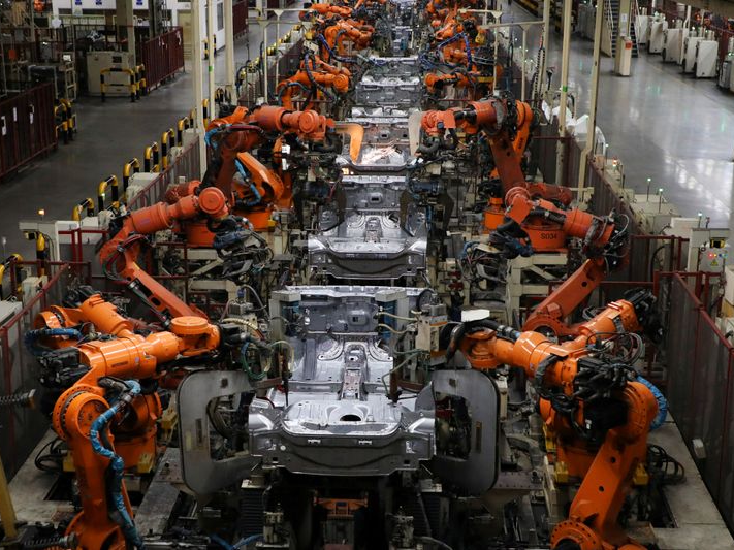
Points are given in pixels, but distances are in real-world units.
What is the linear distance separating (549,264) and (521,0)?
4199cm

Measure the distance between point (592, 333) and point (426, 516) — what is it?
234cm

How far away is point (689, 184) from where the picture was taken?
22.2 m

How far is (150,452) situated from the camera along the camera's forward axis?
994 cm

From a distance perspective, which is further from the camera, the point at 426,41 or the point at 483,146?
the point at 426,41

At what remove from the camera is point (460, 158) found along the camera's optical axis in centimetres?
1750

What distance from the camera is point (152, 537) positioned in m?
8.76

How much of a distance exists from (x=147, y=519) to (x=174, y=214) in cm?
393

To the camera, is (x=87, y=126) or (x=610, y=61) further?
(x=610, y=61)

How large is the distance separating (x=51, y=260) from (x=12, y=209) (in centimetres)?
768

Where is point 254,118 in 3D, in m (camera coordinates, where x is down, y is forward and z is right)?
(-2.10, 15.97, -1.51)

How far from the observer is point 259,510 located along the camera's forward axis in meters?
8.64

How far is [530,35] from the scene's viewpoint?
45649 millimetres

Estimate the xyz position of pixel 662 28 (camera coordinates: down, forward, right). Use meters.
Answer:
(-8.31, 40.04, 9.94)

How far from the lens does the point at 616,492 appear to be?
27.5 feet

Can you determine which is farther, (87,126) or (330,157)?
(87,126)

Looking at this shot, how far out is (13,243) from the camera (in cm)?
1783

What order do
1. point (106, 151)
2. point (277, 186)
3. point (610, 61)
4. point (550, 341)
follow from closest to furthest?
point (550, 341) → point (277, 186) → point (106, 151) → point (610, 61)

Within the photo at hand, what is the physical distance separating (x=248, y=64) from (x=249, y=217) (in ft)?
33.7

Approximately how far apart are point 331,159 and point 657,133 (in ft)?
43.1

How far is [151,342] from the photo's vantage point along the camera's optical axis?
888 cm

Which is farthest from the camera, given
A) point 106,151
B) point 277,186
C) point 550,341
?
point 106,151

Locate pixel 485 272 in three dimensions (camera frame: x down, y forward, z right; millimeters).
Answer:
(-21, 12151, 1211)
